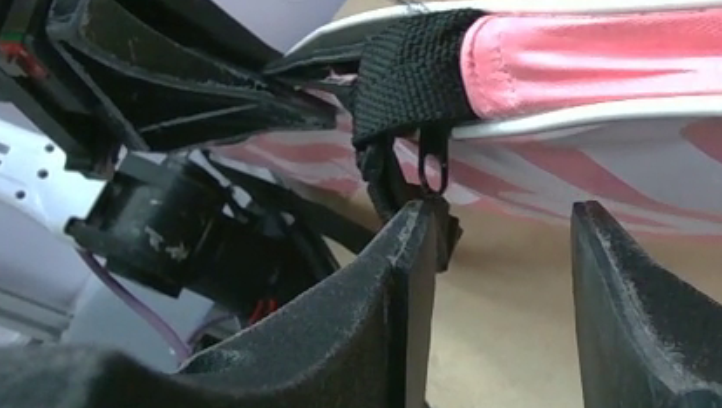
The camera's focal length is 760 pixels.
Q1. When you look at this photo, can you tell me which of the two, the surface at (304, 14) or the surface at (58, 129), is positioned farther away from the camera that took it?
A1. The surface at (304, 14)

Q2. Calculate the distance from the surface at (225, 368) to the surface at (32, 67). Report lengths in cm. No need to be exact.
A2. 22 centimeters

Q3. As seen in the photo, which lies farther from the camera: the surface at (297, 326) or the surface at (452, 260)?
A3. The surface at (452, 260)

Q4. Please tell me the depth of the surface at (32, 67) as seen from the camera. Report lengths in cm. No need to be exact.
A4. 26 centimeters

Q5. is the camera less than 20 centimeters away from the surface at (225, 368)
A5. Yes

